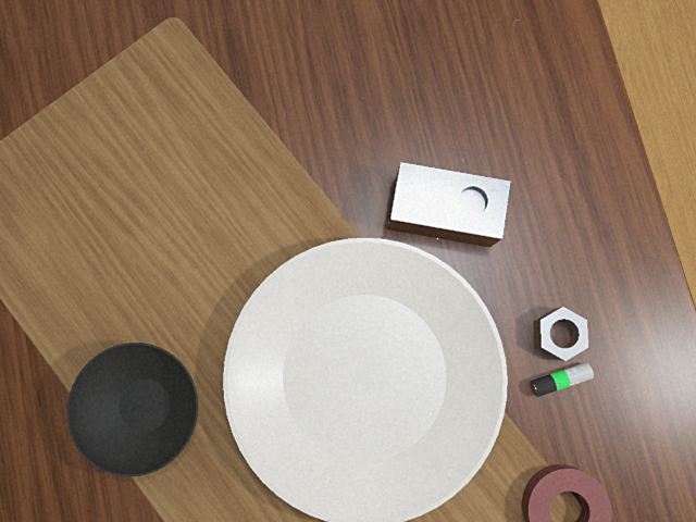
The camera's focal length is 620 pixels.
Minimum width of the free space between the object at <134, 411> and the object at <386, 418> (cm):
2
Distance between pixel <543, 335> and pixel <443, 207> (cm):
14
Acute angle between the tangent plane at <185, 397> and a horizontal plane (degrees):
41
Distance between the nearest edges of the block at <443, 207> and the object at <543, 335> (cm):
7
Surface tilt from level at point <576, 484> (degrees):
0
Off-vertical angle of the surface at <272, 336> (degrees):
62
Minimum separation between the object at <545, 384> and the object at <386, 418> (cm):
3
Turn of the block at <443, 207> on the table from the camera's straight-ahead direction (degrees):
81
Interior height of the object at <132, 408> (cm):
3
